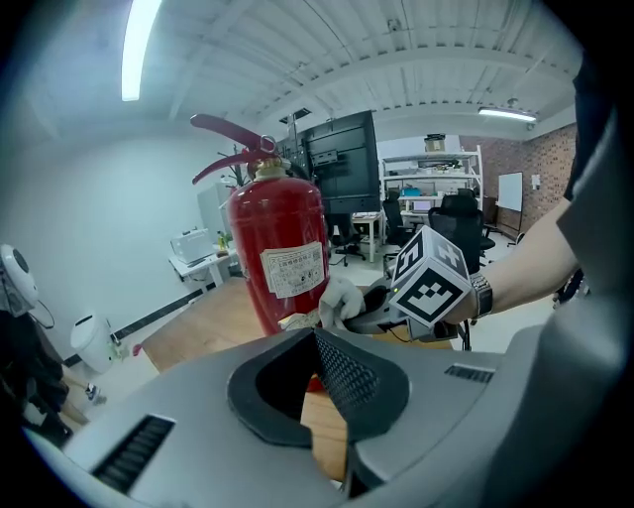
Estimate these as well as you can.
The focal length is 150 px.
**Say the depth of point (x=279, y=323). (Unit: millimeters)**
~181 millimeters

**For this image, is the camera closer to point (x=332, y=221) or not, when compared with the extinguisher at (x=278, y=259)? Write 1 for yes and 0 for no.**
0

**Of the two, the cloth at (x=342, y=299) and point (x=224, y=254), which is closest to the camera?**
the cloth at (x=342, y=299)

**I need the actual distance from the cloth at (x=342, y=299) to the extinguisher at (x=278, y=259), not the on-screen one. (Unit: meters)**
~0.125 meters

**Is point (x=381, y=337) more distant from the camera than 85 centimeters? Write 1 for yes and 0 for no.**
0

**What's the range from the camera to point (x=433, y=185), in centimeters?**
~271.9 centimeters

